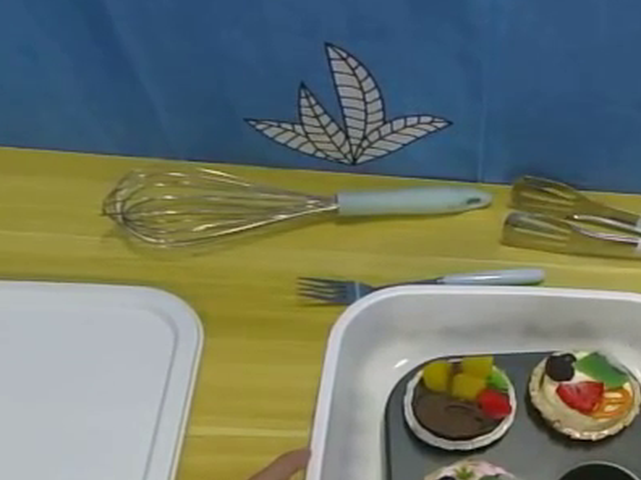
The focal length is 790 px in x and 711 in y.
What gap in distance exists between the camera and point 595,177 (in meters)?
0.67

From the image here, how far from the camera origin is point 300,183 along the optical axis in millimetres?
696

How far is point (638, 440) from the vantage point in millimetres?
489

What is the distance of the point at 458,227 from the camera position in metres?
0.66

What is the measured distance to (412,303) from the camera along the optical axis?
563mm

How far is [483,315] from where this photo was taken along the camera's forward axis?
0.57m

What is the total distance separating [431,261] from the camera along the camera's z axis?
0.65m

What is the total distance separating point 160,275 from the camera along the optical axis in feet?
2.15

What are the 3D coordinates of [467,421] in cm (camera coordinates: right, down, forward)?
(8.6, 12.6, 48.7)

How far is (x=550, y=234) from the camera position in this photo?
0.63 meters

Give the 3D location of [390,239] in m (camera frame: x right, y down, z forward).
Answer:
(0.054, -0.001, 0.660)
